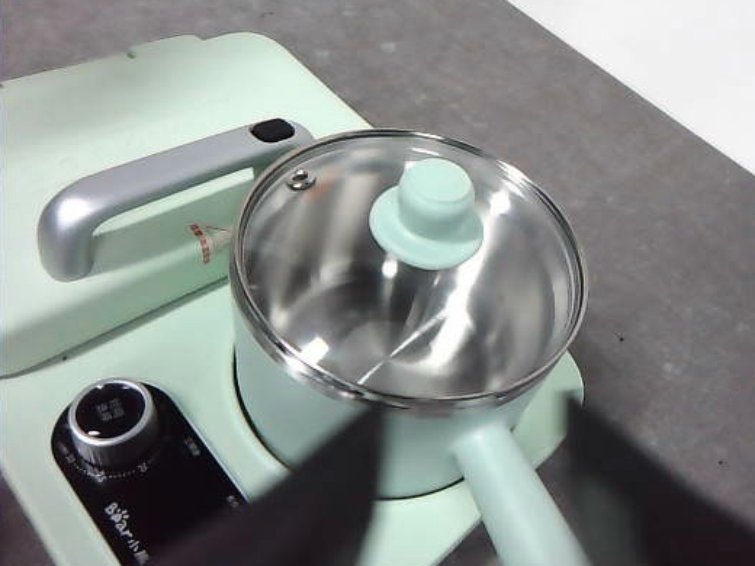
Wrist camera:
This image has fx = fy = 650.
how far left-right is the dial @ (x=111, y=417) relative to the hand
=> 6.1 in left
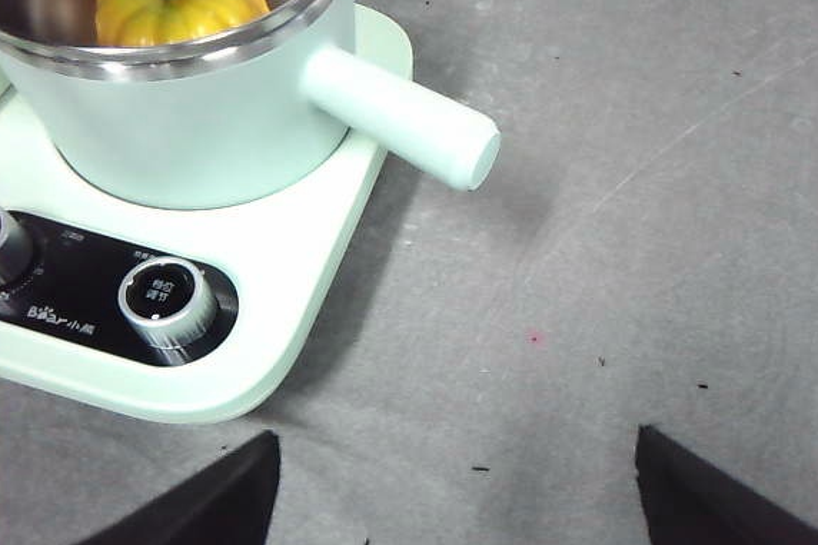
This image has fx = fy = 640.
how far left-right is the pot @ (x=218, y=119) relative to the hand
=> 3.8 in left
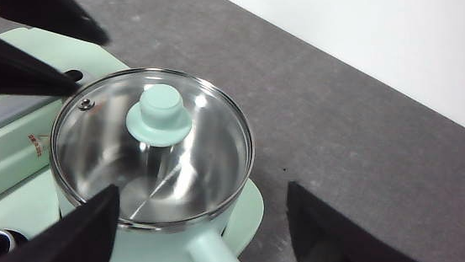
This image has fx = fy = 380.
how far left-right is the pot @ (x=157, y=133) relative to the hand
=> 1.3 in left
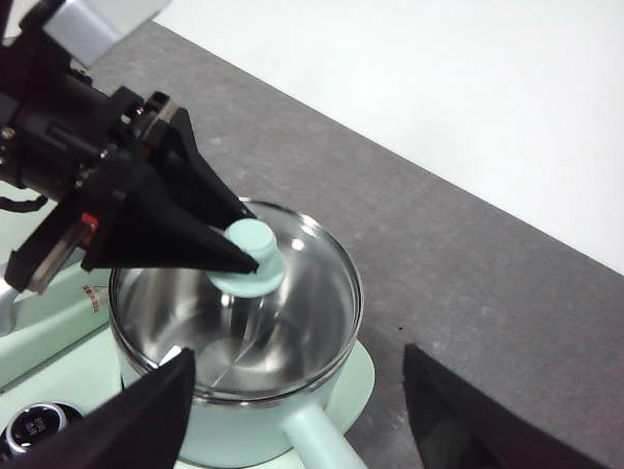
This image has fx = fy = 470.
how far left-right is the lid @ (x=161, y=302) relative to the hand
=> 3.8 in left
